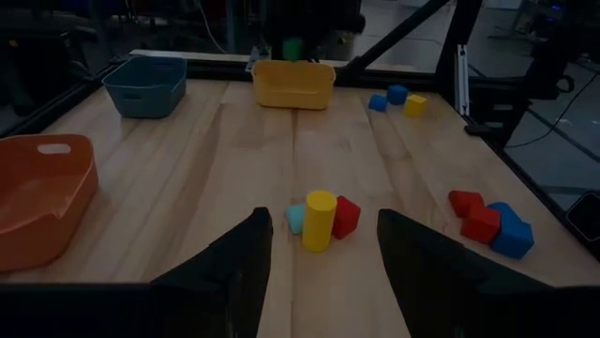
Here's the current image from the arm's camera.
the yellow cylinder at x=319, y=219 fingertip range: 175 millimetres
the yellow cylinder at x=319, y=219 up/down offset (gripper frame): down: 82 millimetres
